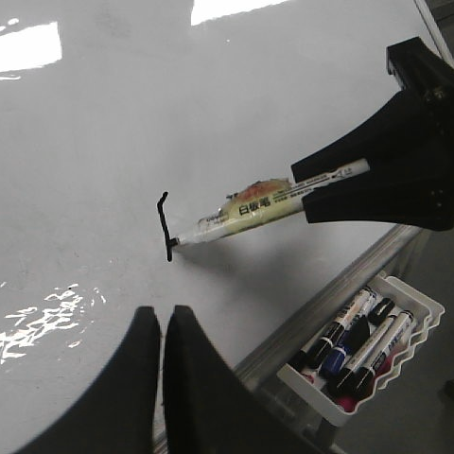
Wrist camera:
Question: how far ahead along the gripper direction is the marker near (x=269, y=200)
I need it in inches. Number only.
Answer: 5.5

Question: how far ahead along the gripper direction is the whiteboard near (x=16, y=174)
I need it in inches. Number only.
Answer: 5.0

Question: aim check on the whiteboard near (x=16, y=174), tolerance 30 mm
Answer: no

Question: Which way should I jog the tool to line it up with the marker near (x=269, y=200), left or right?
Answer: right

